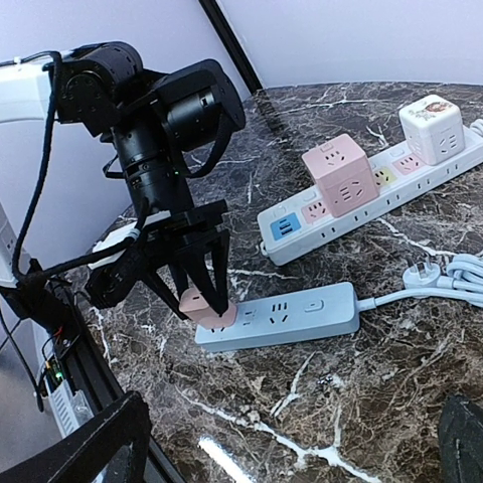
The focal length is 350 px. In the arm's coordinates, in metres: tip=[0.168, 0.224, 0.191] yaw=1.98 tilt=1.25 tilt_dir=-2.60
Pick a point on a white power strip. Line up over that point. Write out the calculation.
White power strip: at (320, 312)
Spot straight below the gripper: (388, 471)
Error right in the image ≈ -0.039 m
Error up in the image ≈ 0.143 m
Image right, in the arm's axes = (cos(yaw), sin(yaw)) = (cos(1.98), sin(1.98)) = (-0.398, 0.917)
Image up, in the arm's axes = (-sin(yaw), cos(yaw)) = (-0.917, -0.398)
Move = error right × image right + error up × image up = -0.039 × (-0.398, 0.917) + 0.143 × (-0.917, -0.398) = (-0.116, -0.093) m
New position = tip + move = (0.168, 0.224) + (-0.116, -0.093) = (0.052, 0.131) m
Distance to move = √((-0.116)² + (-0.093)²) = 0.149 m
Lined up already (within 0.02 m)? 0.149 ≥ 0.02, so no
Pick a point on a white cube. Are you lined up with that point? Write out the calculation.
White cube: at (432, 121)
Spot straight below the gripper: (388, 471)
Error right in the image ≈ 0.119 m
Error up in the image ≈ 0.295 m
Image right, in the arm's axes = (cos(yaw), sin(yaw)) = (cos(1.98), sin(1.98)) = (-0.398, 0.917)
Image up, in the arm's axes = (-sin(yaw), cos(yaw)) = (-0.917, -0.398)
Move = error right × image right + error up × image up = 0.119 × (-0.398, 0.917) + 0.295 × (-0.917, -0.398) = (-0.318, -0.008) m
New position = tip + move = (0.168, 0.224) + (-0.318, -0.008) = (-0.150, 0.216) m
Distance to move = √((-0.318)² + (-0.008)²) = 0.318 m
Lined up (within 0.02 m)? 0.318 ≥ 0.02, so no
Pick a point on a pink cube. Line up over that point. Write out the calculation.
Pink cube: at (338, 165)
Spot straight below the gripper: (388, 471)
Error right in the image ≈ 0.009 m, ignoring height (the point only appears left of the landing spot because of the viewpoint)
Error up in the image ≈ 0.267 m
Image right, in the arm's axes = (cos(yaw), sin(yaw)) = (cos(1.98), sin(1.98)) = (-0.398, 0.917)
Image up, in the arm's axes = (-sin(yaw), cos(yaw)) = (-0.917, -0.398)
Move = error right × image right + error up × image up = 0.009 × (-0.398, 0.917) + 0.267 × (-0.917, -0.398) = (-0.248, -0.098) m
New position = tip + move = (0.168, 0.224) + (-0.248, -0.098) = (-0.080, 0.126) m
Distance to move = √((-0.248)² + (-0.098)²) = 0.267 m
Lined up already (within 0.02 m)? 0.267 ≥ 0.02, so no
